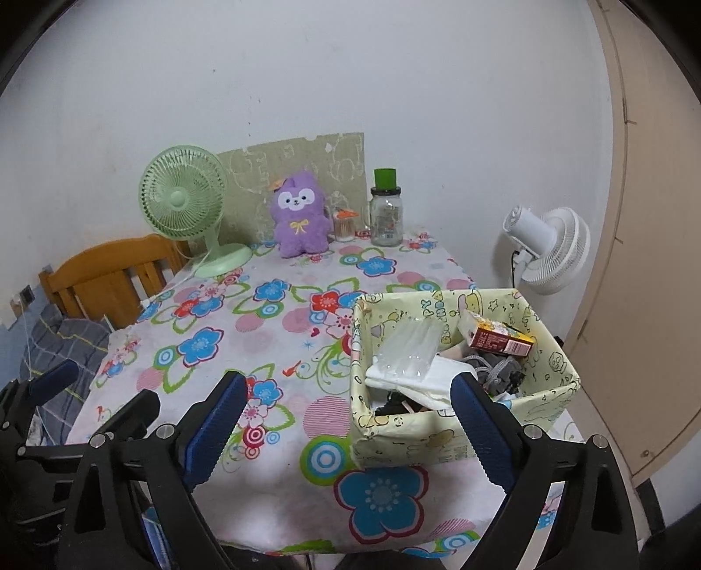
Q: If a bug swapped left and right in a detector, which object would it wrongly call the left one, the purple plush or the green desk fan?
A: The purple plush
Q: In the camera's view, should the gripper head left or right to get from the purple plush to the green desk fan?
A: Left
